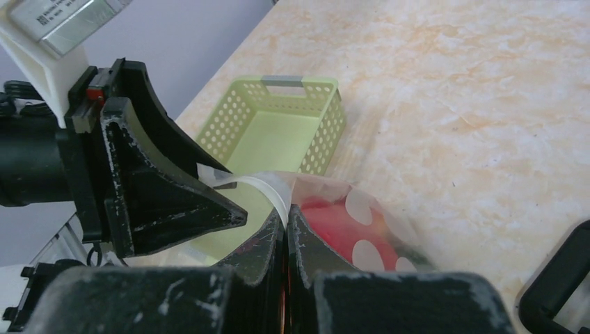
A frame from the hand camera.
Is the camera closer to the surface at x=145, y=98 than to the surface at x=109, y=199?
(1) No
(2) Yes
1
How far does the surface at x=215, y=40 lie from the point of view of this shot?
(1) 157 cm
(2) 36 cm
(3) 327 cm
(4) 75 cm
4
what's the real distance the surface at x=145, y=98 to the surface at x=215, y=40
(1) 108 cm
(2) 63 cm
2
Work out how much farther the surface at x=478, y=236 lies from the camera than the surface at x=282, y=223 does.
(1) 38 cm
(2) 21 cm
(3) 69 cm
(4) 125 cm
2
